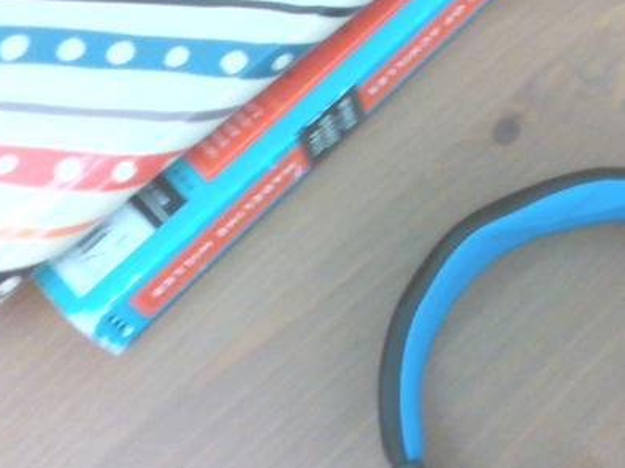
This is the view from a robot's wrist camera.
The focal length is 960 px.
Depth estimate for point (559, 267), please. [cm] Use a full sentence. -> The camera sees point (559, 267) at a depth of 29.8 centimeters.
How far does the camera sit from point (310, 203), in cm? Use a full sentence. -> The estimated depth of point (310, 203) from the camera is 31.8 centimeters.
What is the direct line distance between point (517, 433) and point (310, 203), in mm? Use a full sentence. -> The distance from point (517, 433) to point (310, 203) is 100 millimeters.
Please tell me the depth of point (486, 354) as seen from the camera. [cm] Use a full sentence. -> Point (486, 354) has a depth from the camera of 29.2 centimeters.
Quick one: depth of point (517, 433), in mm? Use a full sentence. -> Measured from the camera, point (517, 433) is 285 millimeters away.
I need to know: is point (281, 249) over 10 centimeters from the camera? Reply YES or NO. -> YES
